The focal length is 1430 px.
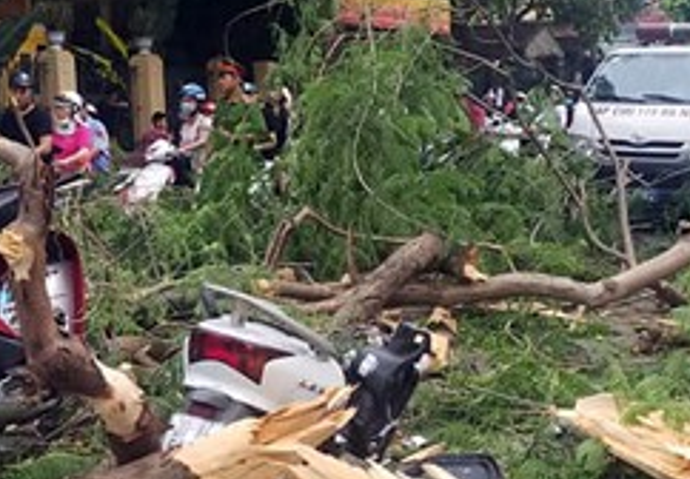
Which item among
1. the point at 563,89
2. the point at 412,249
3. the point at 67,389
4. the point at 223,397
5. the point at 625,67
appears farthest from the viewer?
the point at 625,67

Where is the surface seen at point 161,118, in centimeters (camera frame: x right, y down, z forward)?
(-226, -149, 1767)

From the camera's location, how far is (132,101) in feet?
70.6

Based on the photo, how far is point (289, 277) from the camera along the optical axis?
314 inches

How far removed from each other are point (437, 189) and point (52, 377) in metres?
4.41

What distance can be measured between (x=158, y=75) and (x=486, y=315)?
14.5 meters

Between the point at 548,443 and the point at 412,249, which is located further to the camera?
the point at 412,249

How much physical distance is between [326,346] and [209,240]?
10.9 ft

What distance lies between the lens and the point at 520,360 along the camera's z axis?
267 inches

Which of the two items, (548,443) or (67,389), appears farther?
(548,443)

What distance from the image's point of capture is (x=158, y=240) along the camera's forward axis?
320 inches

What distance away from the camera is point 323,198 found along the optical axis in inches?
324

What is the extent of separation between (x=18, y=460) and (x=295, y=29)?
16.1 ft

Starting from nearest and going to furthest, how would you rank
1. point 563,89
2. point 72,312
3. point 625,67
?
1. point 72,312
2. point 563,89
3. point 625,67

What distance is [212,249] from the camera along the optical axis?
8.05 metres

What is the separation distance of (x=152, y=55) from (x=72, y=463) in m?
16.8

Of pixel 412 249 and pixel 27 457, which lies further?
pixel 412 249

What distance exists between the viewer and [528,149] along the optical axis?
966 cm

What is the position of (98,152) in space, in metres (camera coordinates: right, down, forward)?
(-1.92, -0.68, 11.20)

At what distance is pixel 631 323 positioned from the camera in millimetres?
8499

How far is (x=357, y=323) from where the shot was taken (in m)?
7.07

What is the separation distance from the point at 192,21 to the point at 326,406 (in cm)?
1952

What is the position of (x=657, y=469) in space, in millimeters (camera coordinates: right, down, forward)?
(1039, 763, 4735)
